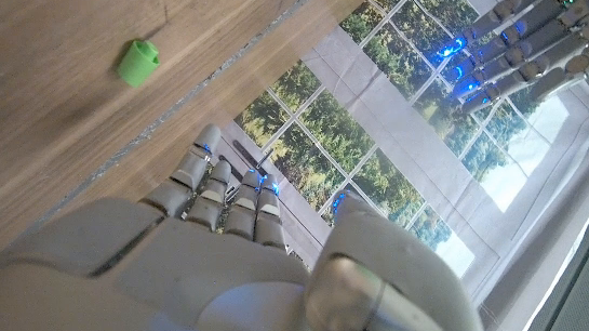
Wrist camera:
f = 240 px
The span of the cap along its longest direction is three centimetres.
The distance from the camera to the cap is sixteen centimetres.
